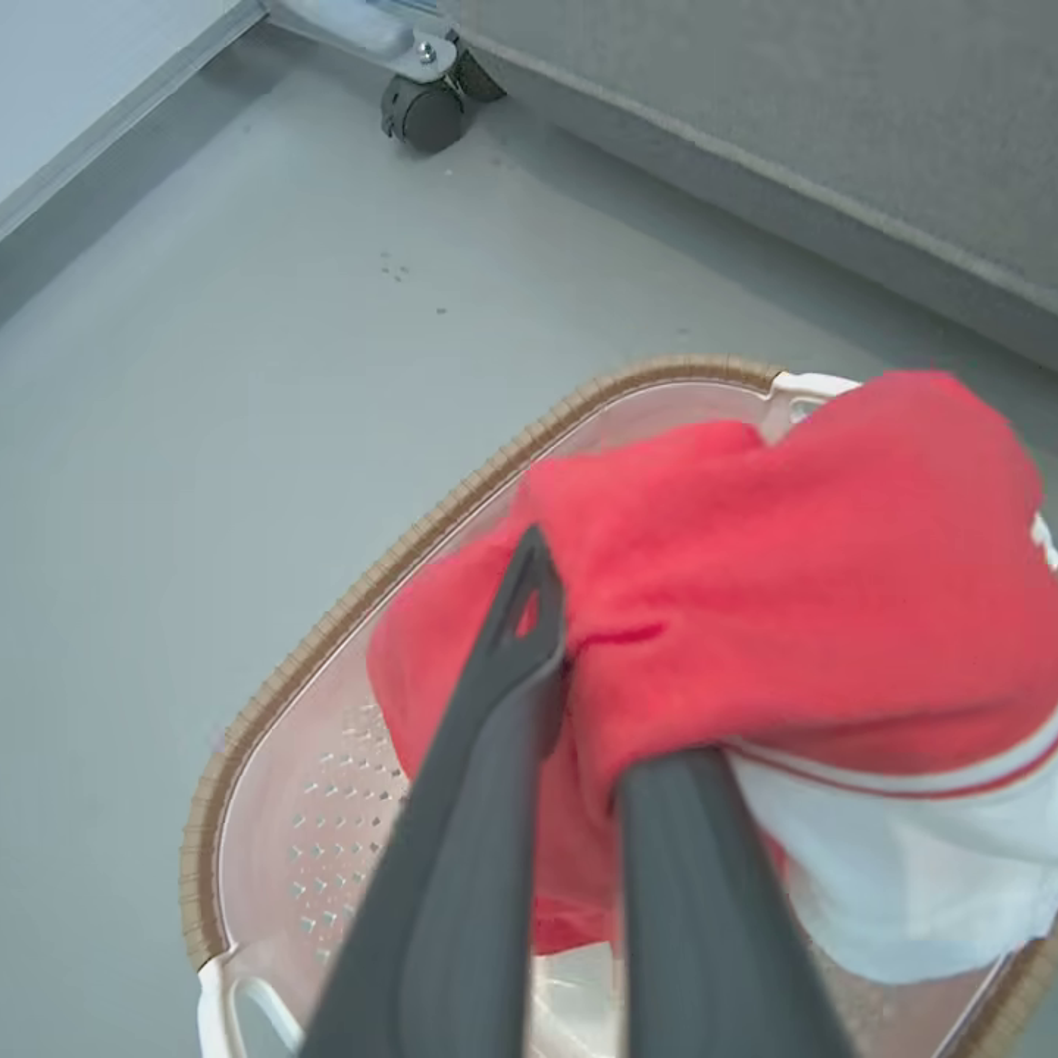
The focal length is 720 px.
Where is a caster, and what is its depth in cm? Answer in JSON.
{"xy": [419, 108], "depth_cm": 53.5}
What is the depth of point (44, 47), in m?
0.48
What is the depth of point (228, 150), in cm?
60.8
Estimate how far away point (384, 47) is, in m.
0.53
